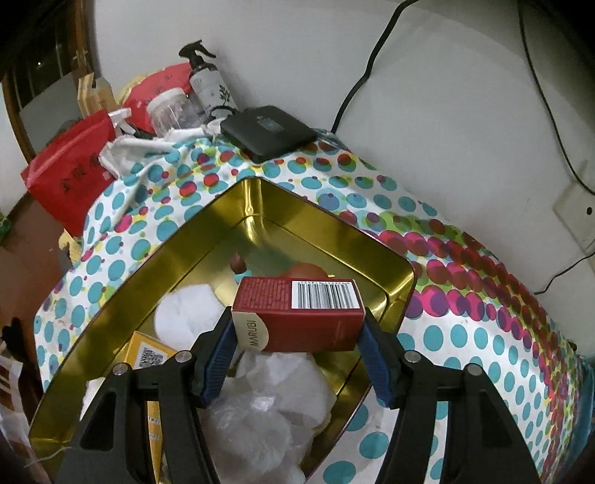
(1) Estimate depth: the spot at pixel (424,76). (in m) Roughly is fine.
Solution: around 0.17 m
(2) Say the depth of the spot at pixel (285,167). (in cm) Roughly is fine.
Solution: around 27 cm
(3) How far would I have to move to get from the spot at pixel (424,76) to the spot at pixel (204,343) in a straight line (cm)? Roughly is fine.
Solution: around 30 cm
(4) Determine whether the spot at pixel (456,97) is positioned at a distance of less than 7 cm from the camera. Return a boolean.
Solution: false
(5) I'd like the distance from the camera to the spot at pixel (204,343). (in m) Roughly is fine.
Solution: around 0.09 m
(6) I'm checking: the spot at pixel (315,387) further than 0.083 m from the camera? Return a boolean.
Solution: true
